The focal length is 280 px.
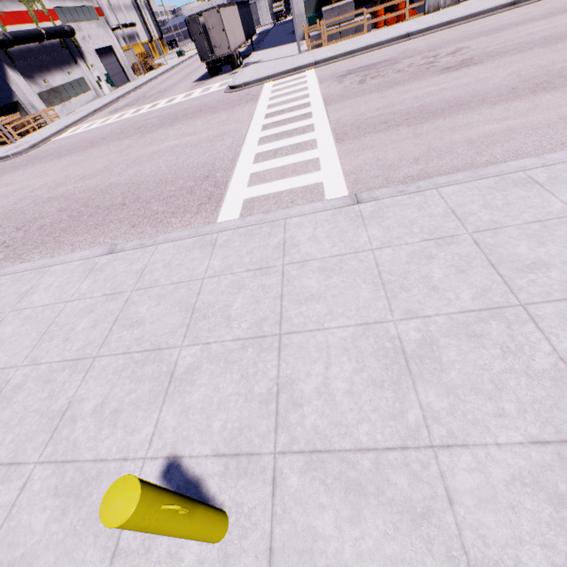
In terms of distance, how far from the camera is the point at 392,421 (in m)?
2.44

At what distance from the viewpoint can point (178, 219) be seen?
681 centimetres

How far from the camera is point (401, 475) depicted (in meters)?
2.17

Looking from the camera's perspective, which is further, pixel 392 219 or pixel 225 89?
pixel 225 89

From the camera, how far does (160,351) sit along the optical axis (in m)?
3.65

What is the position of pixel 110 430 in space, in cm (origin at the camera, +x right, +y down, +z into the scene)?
(-186, 157, 304)

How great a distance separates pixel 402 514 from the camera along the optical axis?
6.61 feet

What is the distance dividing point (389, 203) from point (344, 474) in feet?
12.9

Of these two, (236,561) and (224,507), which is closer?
(236,561)

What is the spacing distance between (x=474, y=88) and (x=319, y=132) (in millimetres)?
4446

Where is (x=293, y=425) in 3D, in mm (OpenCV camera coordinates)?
(94, 1312, 2615)

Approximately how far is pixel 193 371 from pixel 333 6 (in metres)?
23.6

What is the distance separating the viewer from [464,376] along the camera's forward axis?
8.38 feet

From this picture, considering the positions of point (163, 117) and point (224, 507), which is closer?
point (224, 507)

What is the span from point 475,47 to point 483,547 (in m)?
15.3

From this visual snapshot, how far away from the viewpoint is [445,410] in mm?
2400

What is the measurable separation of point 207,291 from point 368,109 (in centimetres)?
823

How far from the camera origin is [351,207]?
4867 mm

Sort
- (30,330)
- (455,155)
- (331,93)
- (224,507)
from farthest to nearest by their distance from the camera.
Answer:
(331,93) > (455,155) > (30,330) > (224,507)

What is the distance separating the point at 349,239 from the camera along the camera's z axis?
4.29m

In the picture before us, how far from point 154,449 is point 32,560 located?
1.16 metres

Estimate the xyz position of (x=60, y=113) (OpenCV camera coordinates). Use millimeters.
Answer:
(-24254, -18467, 30859)

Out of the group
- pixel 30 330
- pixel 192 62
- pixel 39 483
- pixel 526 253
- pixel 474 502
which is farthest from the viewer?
pixel 192 62
